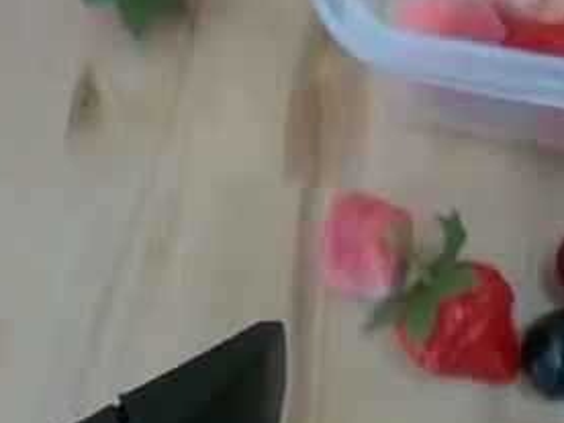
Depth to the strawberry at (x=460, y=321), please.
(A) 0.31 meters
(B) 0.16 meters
B

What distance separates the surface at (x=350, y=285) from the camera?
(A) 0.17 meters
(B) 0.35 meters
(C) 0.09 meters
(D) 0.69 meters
A

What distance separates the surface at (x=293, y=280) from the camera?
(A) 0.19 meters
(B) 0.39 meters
A

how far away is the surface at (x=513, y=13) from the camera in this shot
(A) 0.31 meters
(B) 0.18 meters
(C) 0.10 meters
B

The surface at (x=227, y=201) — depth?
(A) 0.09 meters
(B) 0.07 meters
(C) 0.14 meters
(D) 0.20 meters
D

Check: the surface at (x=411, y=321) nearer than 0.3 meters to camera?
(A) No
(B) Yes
B

